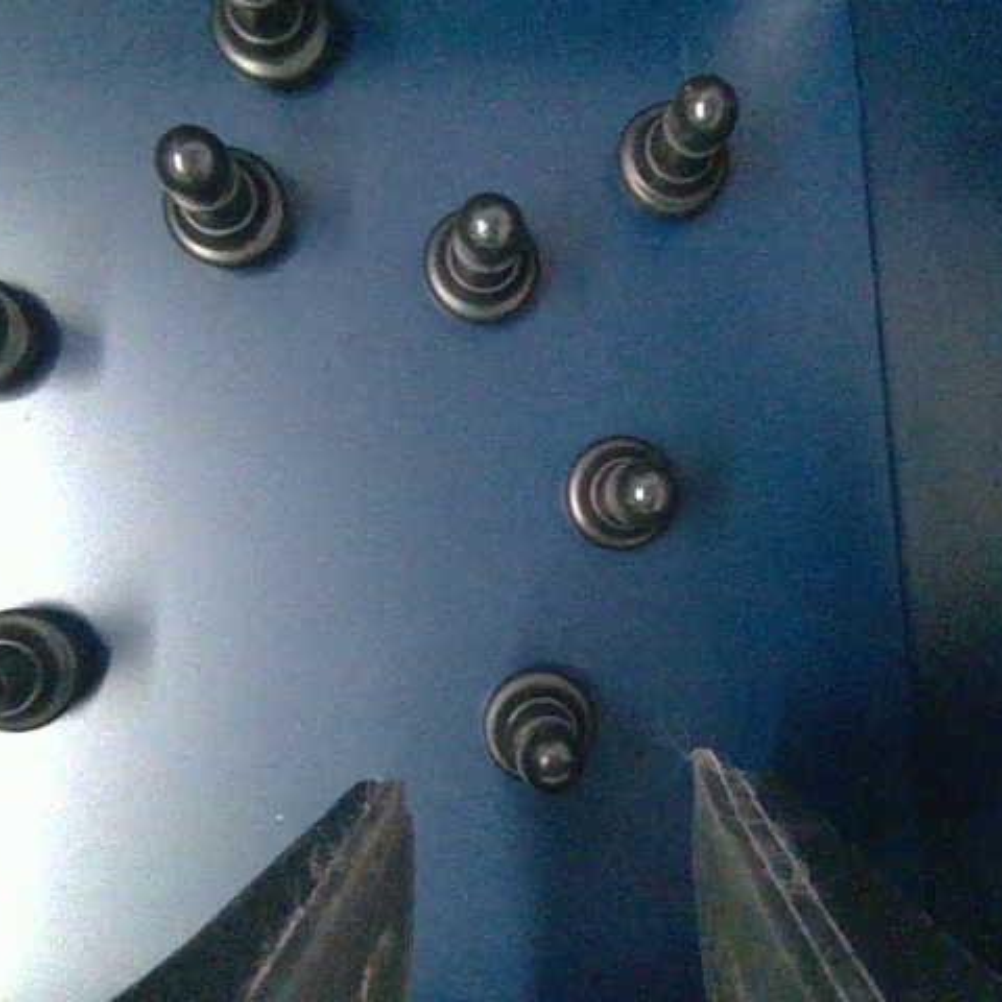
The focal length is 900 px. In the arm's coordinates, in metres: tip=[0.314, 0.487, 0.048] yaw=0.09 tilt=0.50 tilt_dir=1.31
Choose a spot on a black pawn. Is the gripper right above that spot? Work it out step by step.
Black pawn: pixel (222, 186)
Spot straight below the gripper: (556, 797)
Error right in the picture ≈ -0.039 m
Error up in the picture ≈ 0.071 m
Picture right, in the arm's axes = (cos(yaw), sin(yaw)) = (cos(0.09), sin(0.09)) = (0.996, 0.090)
Picture up, in the arm's axes = (-sin(yaw), cos(yaw)) = (-0.090, 0.996)
Move = error right × picture right + error up × picture up = -0.039 × (0.996, 0.090) + 0.071 × (-0.090, 0.996) = (-0.045, 0.067) m
Target = tip + move = (0.314, 0.487) + (-0.045, 0.067) = (0.269, 0.554) m
Distance to move = √((-0.045)² + 0.067²) = 0.081 m
Lined up (within 0.02 m)? 0.081 ≥ 0.02, so no
